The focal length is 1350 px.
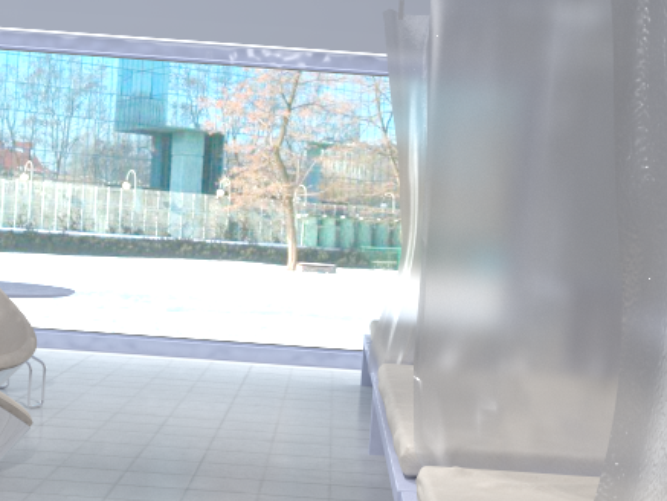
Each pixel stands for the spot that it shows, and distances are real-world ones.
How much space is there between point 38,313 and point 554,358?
24.2ft

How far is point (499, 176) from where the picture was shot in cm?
348

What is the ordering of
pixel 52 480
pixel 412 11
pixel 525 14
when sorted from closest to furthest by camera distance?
pixel 525 14 → pixel 52 480 → pixel 412 11

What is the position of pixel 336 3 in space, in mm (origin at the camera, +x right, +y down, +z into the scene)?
(19, -1539, 8455)

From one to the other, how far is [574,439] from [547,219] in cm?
58

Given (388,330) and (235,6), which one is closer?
(388,330)

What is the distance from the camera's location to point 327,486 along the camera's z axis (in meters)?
4.96

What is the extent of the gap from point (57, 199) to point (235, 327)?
5.47ft

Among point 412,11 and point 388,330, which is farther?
point 412,11

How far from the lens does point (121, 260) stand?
10.3 m

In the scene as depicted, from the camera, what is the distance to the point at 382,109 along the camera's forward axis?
33.6 feet

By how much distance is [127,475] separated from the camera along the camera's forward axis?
193 inches

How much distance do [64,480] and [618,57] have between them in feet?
12.4

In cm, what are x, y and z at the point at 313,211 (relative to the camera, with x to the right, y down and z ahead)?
(-15, -30, 1028)

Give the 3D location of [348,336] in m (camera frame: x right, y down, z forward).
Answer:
(0.12, 0.66, 10.31)

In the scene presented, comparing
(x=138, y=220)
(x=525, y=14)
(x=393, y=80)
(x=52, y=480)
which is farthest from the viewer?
(x=138, y=220)

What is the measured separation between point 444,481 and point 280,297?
282 inches

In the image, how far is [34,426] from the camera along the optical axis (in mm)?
5778

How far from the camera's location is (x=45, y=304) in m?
10.3

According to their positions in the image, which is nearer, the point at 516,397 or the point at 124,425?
the point at 516,397

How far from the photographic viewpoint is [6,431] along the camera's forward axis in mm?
3013

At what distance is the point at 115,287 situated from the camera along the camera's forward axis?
10293mm

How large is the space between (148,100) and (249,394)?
12.2ft
